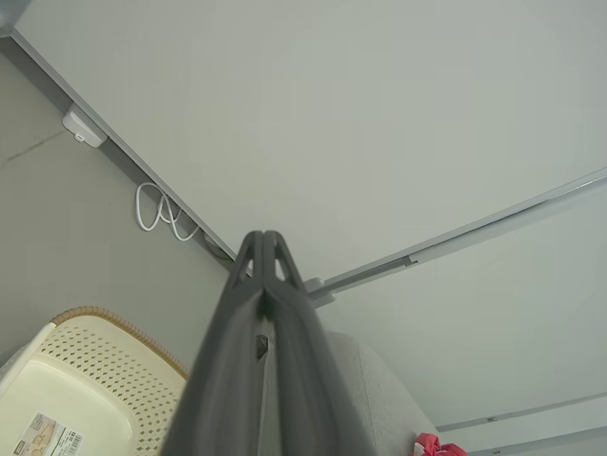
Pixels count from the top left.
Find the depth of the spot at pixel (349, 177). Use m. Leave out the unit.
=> 0.74
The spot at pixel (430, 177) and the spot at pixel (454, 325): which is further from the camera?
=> spot at pixel (454, 325)
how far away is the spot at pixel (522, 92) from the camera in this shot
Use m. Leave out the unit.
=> 0.63
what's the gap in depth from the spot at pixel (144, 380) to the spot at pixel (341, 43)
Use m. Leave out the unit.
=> 0.10
